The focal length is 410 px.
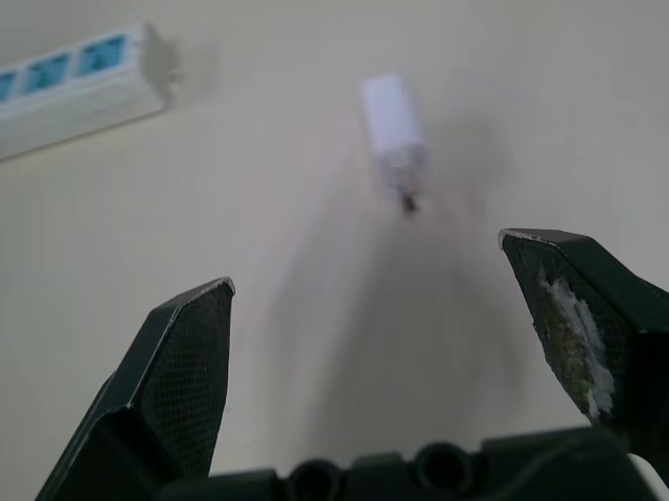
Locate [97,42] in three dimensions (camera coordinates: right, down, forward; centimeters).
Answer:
(-13.4, -12.0, 23.5)

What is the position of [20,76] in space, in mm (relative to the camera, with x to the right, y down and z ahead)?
(-180, -101, 236)

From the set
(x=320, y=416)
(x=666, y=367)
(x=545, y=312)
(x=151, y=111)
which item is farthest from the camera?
(x=151, y=111)

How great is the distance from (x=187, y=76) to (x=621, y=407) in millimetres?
255

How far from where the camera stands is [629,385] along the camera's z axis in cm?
6.1

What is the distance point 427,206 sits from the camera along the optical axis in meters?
0.17

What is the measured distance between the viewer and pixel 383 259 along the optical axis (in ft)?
0.57

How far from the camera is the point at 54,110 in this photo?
8.95 inches

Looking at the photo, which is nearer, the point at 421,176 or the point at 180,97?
the point at 421,176

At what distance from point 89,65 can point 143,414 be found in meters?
0.24

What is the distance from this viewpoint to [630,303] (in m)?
0.06

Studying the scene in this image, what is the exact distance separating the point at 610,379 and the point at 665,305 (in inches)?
0.55

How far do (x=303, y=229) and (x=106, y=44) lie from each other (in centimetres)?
16.5

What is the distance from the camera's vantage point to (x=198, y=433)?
0.240 ft

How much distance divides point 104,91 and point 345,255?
16.7cm

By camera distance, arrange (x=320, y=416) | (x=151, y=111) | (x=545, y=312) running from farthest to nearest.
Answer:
1. (x=151, y=111)
2. (x=320, y=416)
3. (x=545, y=312)

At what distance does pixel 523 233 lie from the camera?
92mm

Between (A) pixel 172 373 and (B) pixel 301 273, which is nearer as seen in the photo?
(A) pixel 172 373

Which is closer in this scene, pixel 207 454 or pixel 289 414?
pixel 207 454

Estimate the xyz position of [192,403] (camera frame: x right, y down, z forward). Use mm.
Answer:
(-25, 28, 74)

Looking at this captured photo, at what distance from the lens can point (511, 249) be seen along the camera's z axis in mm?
99

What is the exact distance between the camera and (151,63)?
0.772 ft
